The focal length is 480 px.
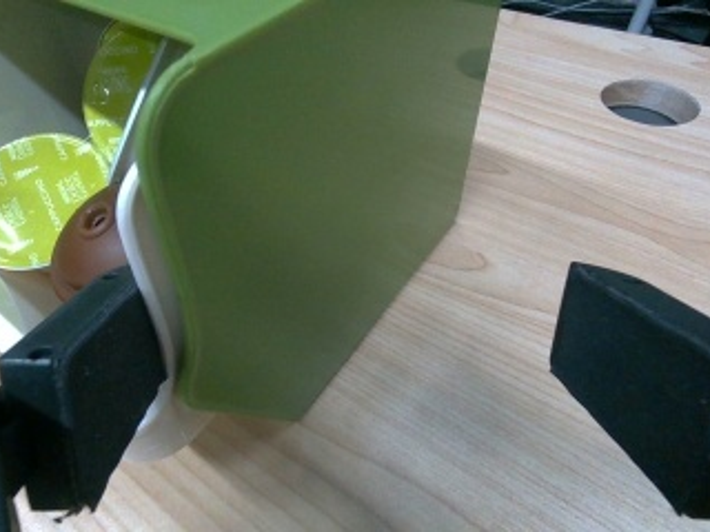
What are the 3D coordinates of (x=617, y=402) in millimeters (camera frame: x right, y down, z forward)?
(43, 22, 83)

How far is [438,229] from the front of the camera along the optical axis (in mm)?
205

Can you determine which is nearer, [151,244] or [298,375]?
[151,244]

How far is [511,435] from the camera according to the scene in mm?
161

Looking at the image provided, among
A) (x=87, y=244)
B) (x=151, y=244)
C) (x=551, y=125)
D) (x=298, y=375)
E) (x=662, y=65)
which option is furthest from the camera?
(x=662, y=65)

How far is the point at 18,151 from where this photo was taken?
161 millimetres

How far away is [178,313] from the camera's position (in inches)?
3.26

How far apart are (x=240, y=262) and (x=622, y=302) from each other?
0.067 meters

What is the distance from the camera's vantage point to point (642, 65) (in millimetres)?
317

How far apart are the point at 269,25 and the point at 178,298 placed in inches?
1.80

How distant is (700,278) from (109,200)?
0.219 metres

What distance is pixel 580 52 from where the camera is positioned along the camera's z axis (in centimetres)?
33.1

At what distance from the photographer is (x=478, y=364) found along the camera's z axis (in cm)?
17.9

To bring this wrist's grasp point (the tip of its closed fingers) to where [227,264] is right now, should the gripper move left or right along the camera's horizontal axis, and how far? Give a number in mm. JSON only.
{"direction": "left", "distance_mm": 23}

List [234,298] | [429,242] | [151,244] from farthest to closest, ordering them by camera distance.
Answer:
[429,242] → [234,298] → [151,244]

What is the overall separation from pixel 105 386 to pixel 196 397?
3.3 cm

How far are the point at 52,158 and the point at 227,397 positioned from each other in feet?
0.379

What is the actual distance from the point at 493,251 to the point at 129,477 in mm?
166

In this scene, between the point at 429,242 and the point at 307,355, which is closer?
the point at 307,355

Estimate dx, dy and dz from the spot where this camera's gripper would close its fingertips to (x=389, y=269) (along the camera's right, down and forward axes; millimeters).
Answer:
(13, -5, 61)

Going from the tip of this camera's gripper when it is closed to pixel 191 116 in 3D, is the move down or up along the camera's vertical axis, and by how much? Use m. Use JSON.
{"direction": "up", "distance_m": 0.028}

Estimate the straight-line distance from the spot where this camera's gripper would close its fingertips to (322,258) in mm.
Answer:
16

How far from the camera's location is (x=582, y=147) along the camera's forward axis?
0.262 metres

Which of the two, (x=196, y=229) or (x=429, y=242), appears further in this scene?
(x=429, y=242)

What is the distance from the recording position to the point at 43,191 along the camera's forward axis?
0.157 meters

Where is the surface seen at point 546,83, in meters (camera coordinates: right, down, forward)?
(0.117, -0.112, 0.306)

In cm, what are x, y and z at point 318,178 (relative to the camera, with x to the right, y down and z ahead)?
(-0.8, -1.9, 10.6)
